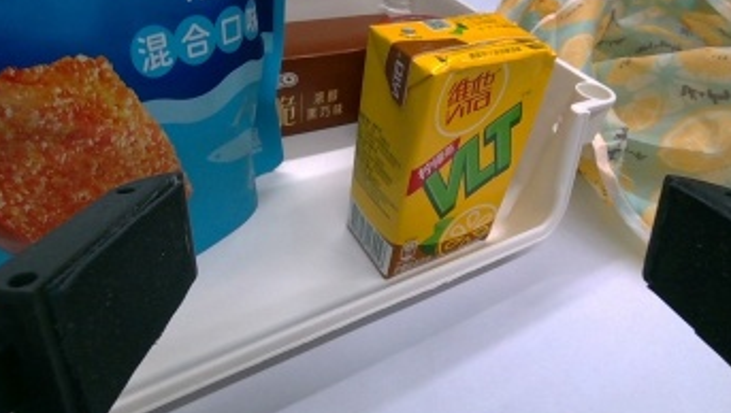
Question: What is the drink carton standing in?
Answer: The drink carton is standing in a white plastic tray.

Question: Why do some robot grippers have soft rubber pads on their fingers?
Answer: Rubber pads add grip and help keep objects from slipping or being damaged.

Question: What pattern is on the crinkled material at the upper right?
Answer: It has yellow lemon-like shapes and dark writing on a pale green background.

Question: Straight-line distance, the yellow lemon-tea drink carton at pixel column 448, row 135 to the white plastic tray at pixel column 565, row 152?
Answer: 69 mm

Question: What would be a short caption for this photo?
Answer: Packaged snacks and a drink between gripper fingers

